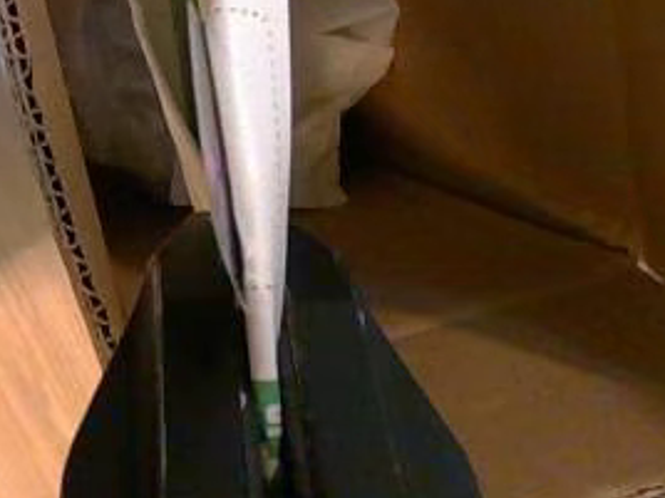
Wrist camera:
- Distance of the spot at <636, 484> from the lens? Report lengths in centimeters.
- About 27.0 cm.
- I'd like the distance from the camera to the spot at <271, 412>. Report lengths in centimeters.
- About 7.6 cm.
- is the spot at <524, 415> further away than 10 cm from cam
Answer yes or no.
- Yes.
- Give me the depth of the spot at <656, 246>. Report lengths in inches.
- About 13.7 in.
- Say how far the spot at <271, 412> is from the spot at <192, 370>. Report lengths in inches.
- About 0.3 in.
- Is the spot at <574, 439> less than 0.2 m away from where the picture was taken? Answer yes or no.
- No.
